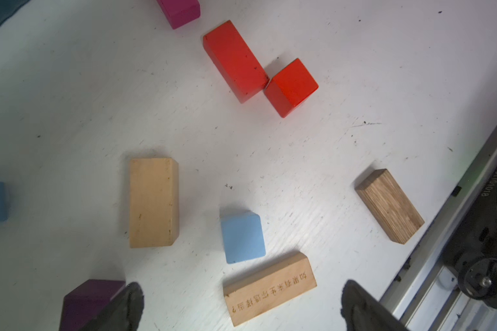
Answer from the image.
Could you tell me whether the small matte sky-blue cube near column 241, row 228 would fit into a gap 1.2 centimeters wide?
No.

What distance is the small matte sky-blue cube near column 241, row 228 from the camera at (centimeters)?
16.2 centimeters, roughly.

